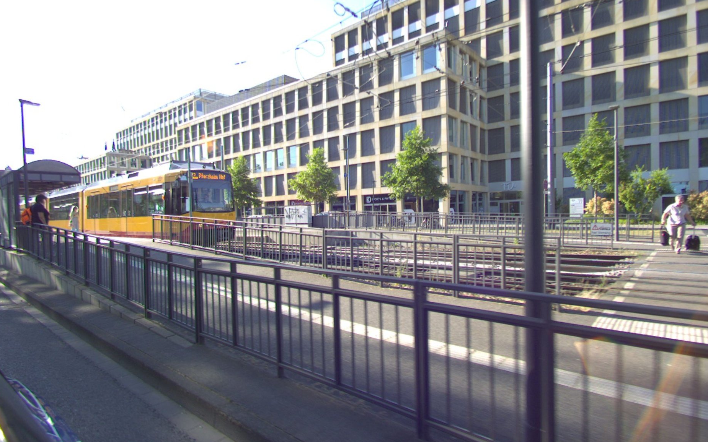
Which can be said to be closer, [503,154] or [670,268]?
[670,268]

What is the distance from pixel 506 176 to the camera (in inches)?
1790

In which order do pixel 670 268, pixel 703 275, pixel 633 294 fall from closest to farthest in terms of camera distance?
pixel 633 294, pixel 703 275, pixel 670 268

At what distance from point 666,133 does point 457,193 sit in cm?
2105

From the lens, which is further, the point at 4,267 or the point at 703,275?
the point at 4,267

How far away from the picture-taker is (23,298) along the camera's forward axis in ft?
25.0

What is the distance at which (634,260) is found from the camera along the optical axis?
34.1 ft

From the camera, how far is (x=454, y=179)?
40.6 m

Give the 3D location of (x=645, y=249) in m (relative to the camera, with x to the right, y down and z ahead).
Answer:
(8.98, 0.87, 11.96)

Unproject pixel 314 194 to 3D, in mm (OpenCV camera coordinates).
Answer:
(-4073, -2676, 39619)

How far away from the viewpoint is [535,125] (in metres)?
2.04

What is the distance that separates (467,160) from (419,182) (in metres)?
13.6

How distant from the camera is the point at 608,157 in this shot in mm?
24316

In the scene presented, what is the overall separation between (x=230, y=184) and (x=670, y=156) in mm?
40261

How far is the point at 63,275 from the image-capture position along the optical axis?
7.87 meters

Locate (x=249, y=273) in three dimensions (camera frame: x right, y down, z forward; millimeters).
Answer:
(-2227, 1093, 8073)

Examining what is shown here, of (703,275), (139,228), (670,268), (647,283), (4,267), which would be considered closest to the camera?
(647,283)

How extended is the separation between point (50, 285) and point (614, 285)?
1147cm

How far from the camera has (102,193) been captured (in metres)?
20.5

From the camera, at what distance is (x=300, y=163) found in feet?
172

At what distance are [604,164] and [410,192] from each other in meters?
13.8

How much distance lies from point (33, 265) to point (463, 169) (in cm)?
3980

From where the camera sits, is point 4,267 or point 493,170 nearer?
point 4,267
